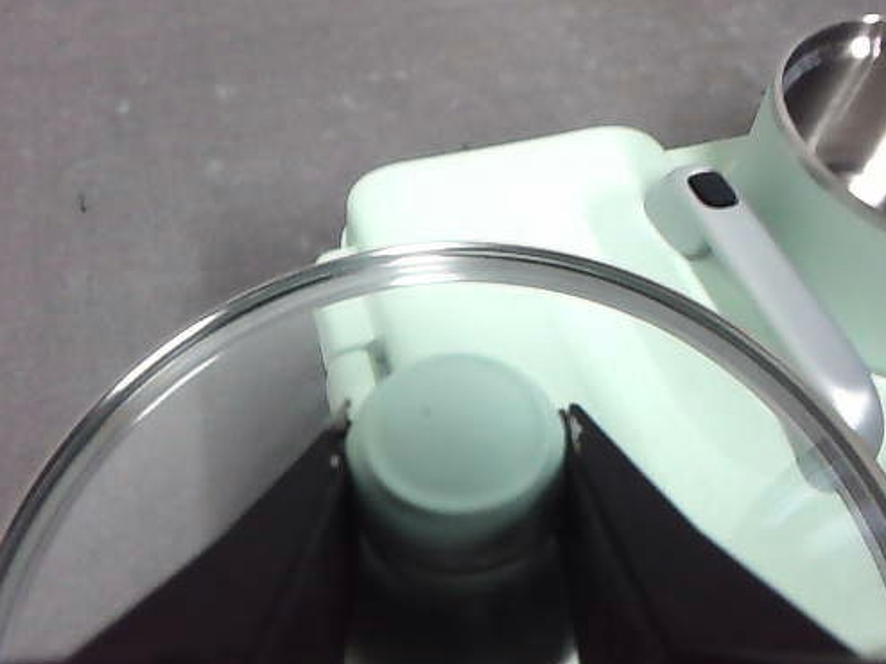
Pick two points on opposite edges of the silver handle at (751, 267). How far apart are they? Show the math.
Physical size ≈ 12.2 cm
Endpoints: (665, 178), (880, 400)
Size in pixels = √((880 − 665)² + (400 − 178)²) = 309 px
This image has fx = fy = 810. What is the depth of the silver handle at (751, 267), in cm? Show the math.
Depth = focal length × physical size / size in pixels = 810 × 12.2 / 309 = 32.0 cm
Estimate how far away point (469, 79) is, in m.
0.574
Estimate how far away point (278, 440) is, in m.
0.176
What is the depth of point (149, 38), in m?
0.579
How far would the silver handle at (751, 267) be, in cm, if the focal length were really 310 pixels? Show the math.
Depth = focal length × physical size / size in pixels = 310 × 12.2 / 309 = 12.2 cm
